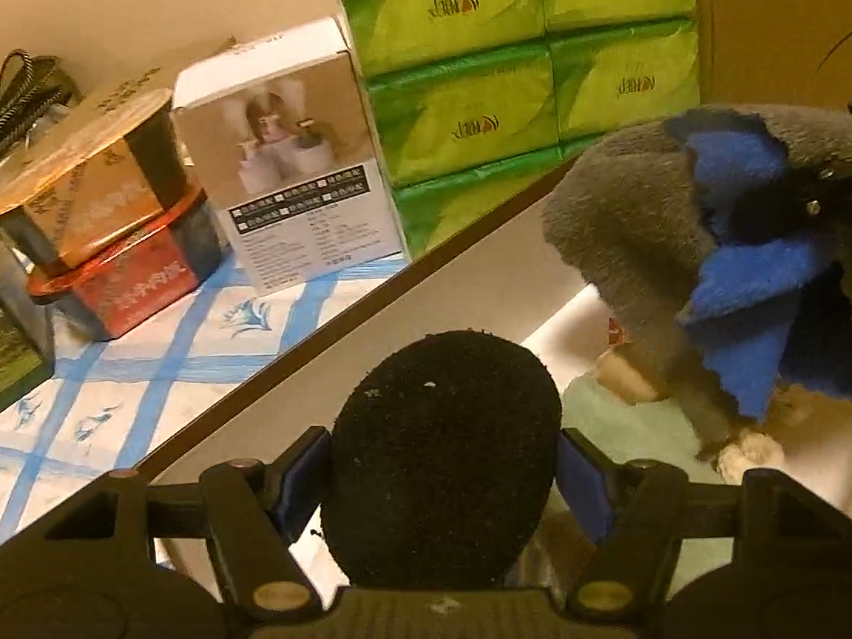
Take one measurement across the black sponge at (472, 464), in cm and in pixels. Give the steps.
True size ~ 5.9 cm
Opposite edges: (332, 449), (554, 474)
Size in the image = sqrt((554 - 332)**2 + (474 - 449)**2) = 223 px
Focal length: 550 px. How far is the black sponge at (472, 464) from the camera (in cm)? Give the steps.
Depth = focal length * true size / size in the image = 550 * 5.9 / 223 = 14.6 cm
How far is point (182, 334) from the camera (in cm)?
44.2
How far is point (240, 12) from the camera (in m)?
0.874
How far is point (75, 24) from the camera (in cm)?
85.7
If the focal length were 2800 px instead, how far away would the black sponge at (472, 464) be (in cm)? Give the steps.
Depth = focal length * true size / size in the image = 2800 * 5.9 / 223 = 74.1 cm
